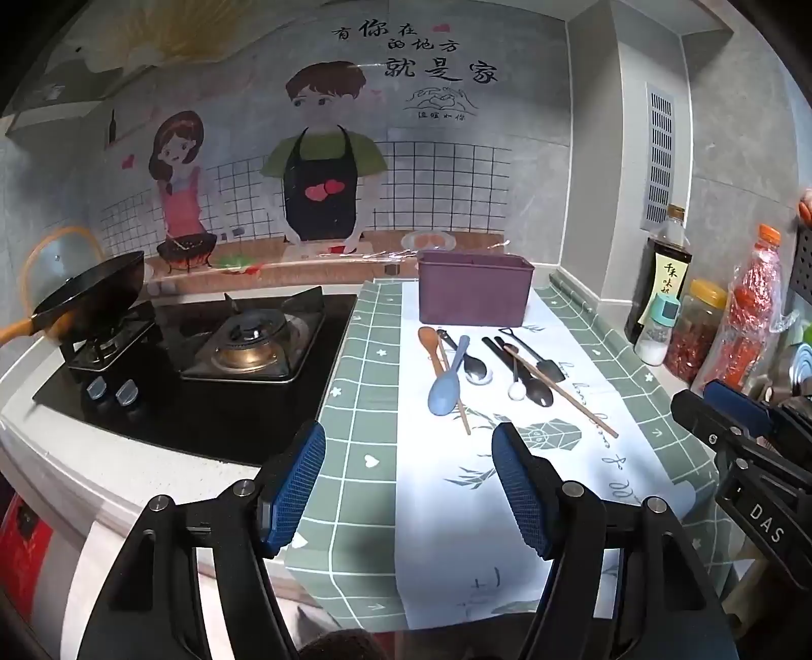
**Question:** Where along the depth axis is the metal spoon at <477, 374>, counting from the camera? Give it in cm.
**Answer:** 40.1

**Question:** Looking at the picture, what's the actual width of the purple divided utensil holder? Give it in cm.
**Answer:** 18.1

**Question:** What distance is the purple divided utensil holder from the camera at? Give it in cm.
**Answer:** 48.1

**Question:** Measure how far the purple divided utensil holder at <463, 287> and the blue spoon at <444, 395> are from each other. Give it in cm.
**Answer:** 20.2

